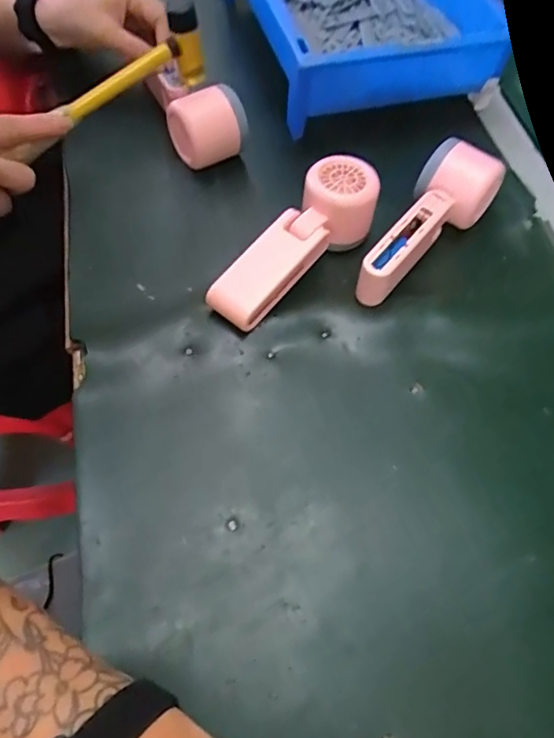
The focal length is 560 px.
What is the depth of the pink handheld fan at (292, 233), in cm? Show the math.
Edges: (371, 165), (235, 326)
True size parallel to the image plane ≈ 16.2 cm
Apparent size = √((371 - 235)² + (326 - 165)²) = 211 px
Depth = focal length · true size / apparent size = 560 · 16.2 / 211 = 43.0 cm
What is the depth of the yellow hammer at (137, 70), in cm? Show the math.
Edges: (193, 3), (73, 124)
True size parallel to the image plane ≈ 13.2 cm
Apparent size = √((193 - 73)² + (124 - 3)²) = 170 px
Depth = focal length · true size / apparent size = 560 · 13.2 / 170 = 43.5 cm
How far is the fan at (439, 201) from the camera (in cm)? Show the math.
Edges: (476, 147), (371, 306)
True size parallel to the image plane ≈ 15.0 cm
Apparent size = √((476 - 371)² + (306 - 147)²) = 191 px
Depth = focal length · true size / apparent size = 560 · 15.0 / 191 = 44.0 cm
